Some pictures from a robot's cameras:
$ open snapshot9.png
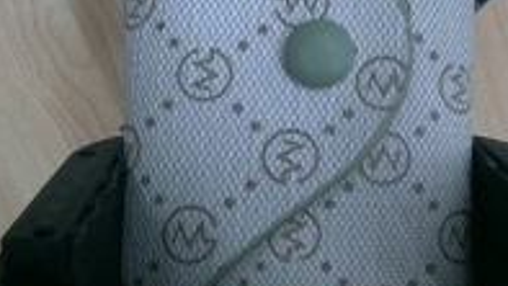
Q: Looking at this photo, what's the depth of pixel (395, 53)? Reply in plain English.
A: Looks like 8.0cm.
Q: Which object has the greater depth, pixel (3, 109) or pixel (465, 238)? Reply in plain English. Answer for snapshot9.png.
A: Probably pixel (3, 109).
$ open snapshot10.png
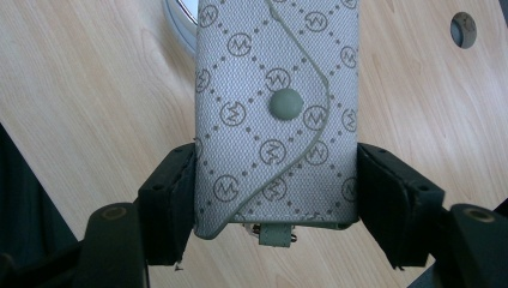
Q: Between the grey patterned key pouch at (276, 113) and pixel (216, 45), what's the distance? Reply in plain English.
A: Roughly 2.8cm.
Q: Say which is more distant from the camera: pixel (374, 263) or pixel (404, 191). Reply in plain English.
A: Pixel (374, 263) is further.
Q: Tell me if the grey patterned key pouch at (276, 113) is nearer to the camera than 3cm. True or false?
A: False
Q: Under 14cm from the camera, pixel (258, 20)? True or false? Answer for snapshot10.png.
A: True
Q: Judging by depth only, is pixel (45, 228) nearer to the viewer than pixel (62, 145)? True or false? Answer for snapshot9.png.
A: True
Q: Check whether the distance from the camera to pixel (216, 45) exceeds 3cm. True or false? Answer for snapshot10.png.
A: True
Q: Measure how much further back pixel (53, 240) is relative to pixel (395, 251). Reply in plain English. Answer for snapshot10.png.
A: by 15.0cm
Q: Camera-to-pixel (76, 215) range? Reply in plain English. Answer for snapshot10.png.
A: It's roughly 21.7cm from the lens.
